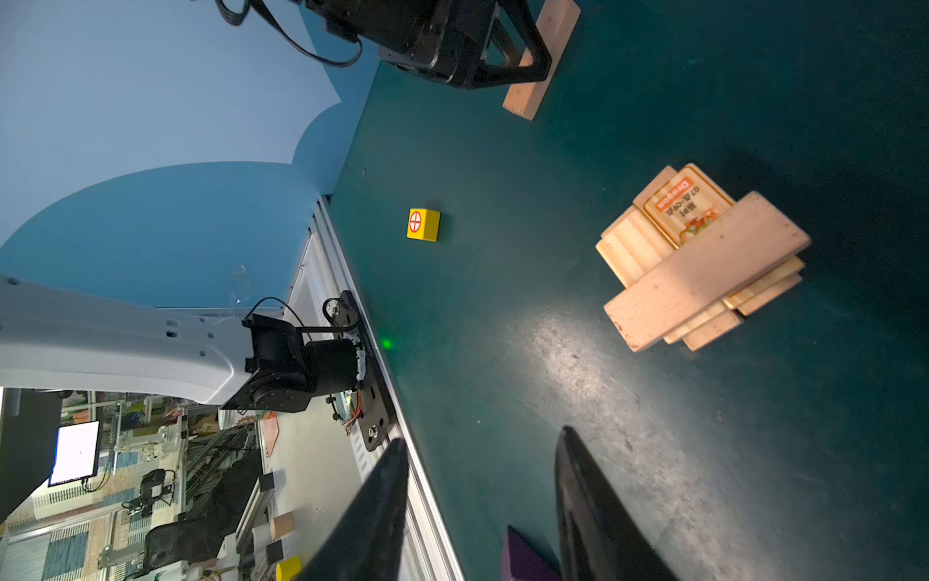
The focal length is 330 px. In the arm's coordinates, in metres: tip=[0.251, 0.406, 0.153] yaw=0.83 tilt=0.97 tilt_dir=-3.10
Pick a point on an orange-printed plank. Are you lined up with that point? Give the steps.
Orange-printed plank: at (679, 202)
Going straight down, the gripper lands at: (635, 385)
Gap right in the image ≈ 0.038 m
Gap up in the image ≈ 0.087 m
Image right, in the arm's axes = (cos(yaw), sin(yaw)) = (cos(0.83), sin(0.83)) = (0.675, 0.738)
Image up, in the arm's axes = (-sin(yaw), cos(yaw)) = (-0.738, 0.675)
Move = gap right · image right + gap up · image up = 0.038 · (0.675, 0.738) + 0.087 · (-0.738, 0.675) = (-0.039, 0.087) m
New position = tip + move = (0.251, 0.406) + (-0.039, 0.087) = (0.212, 0.493) m
Distance to move = √((-0.039)² + 0.087²) = 0.095 m
Lined up (within 0.02 m)? 0.095 ≥ 0.02, so no
